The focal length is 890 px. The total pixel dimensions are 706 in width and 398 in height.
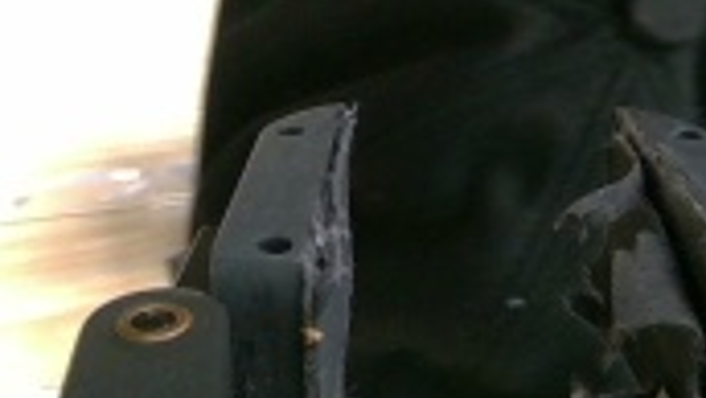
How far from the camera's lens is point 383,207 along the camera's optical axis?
21.0 cm

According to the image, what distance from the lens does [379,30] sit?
0.699 feet

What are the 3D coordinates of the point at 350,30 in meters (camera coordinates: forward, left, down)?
(0.216, 0.000, -0.041)

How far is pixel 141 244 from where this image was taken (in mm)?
373

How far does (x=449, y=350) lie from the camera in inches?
8.32

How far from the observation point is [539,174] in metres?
0.20

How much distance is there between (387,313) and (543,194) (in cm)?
4.7

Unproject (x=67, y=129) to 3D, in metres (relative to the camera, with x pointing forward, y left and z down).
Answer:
(0.364, 0.114, -0.029)

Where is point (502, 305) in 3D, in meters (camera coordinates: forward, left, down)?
(0.206, -0.035, 0.024)

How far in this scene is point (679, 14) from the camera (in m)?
0.20

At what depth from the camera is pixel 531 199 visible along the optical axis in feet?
0.66

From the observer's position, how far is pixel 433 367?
21.7 cm

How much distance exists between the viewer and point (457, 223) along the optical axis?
206 mm

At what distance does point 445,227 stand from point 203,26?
0.24 m
